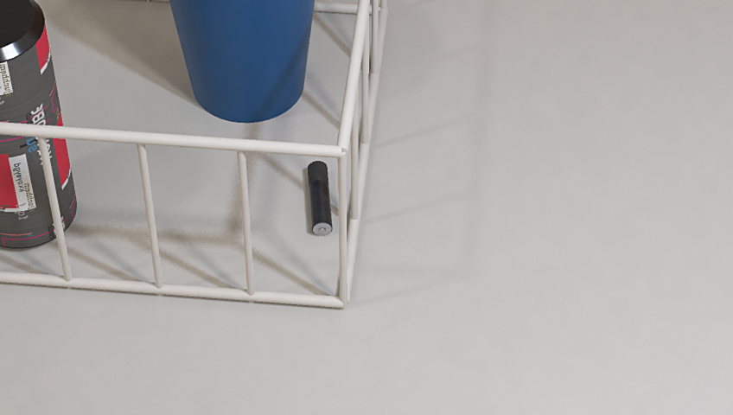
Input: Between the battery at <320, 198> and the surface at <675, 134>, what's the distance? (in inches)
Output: 7.8 in.
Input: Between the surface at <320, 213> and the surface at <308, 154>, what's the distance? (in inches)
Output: 4.4 in.
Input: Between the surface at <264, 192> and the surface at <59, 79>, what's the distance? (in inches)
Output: 5.7 in.
